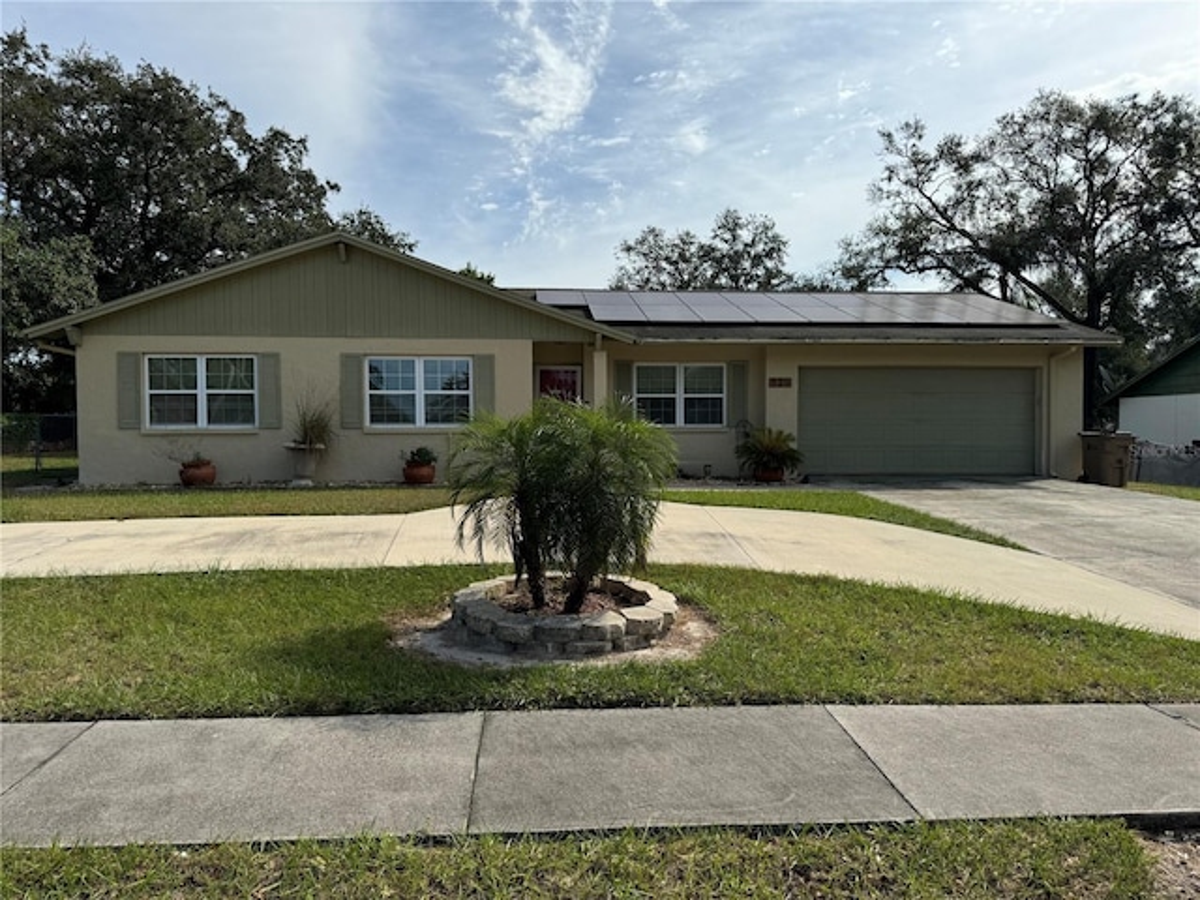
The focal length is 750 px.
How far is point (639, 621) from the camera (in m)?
4.969
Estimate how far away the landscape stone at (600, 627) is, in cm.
478.1
